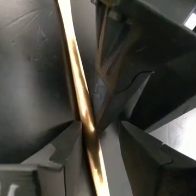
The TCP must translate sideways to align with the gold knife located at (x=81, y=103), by 0.5 inches left.
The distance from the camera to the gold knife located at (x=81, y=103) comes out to 4.3 inches.
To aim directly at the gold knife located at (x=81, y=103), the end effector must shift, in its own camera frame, up.
